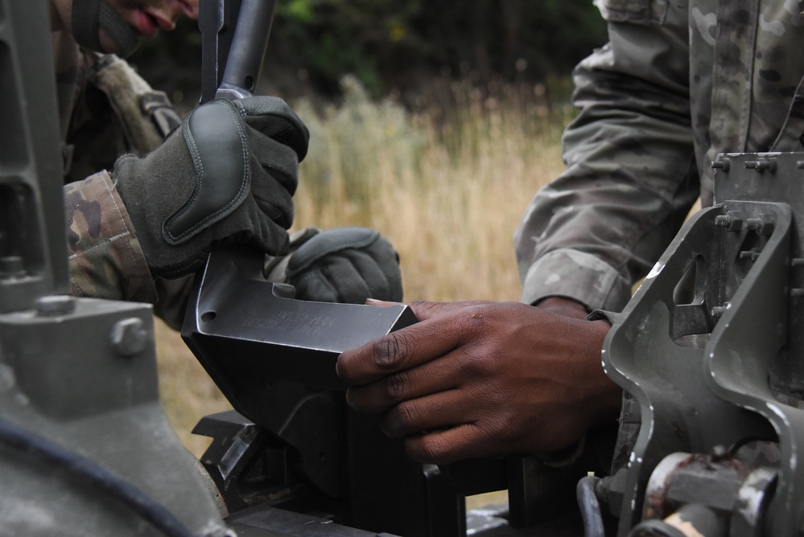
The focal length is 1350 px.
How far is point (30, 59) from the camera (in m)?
0.573
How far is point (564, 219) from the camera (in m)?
1.017
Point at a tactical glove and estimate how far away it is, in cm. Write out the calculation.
Position in the image: (215, 183)
Opposite edges: (138, 238), (302, 124)
Span in the image = sqrt((302 - 138)^2 + (238 - 124)^2) = 200 px
Physical span ≈ 12.2 cm
Distance from the camera = focal length * physical span / span in the image = 1350 * 12.2 / 200 = 82.3 cm
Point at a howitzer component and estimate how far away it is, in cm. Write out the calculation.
Position in the image: (272, 331)
Opposite edges: (185, 321), (414, 321)
Span in the image = 414 - 185 = 229 px
Physical span ≈ 13.5 cm
Distance from the camera = focal length * physical span / span in the image = 1350 * 13.5 / 229 = 79.6 cm
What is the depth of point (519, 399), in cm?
74.7
